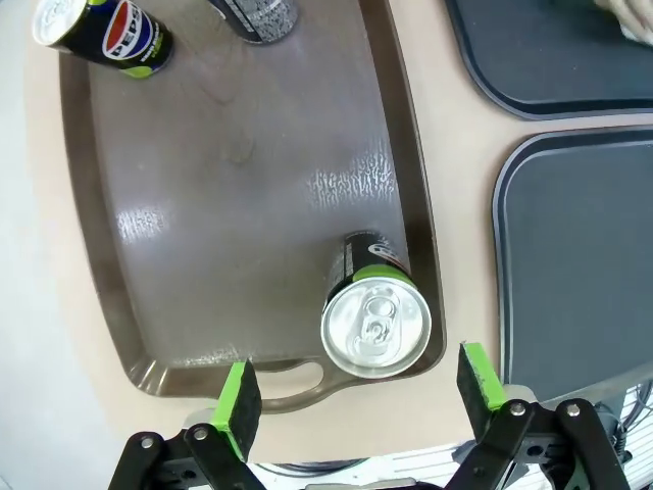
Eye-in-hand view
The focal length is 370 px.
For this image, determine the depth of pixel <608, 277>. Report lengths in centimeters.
around 26.6 cm
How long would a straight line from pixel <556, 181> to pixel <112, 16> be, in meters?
around 0.342 m
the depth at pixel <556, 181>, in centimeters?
around 25.5 cm
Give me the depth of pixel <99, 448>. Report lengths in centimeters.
around 38.1 cm
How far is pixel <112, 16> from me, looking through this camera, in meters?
around 0.171 m
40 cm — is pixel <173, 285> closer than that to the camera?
yep
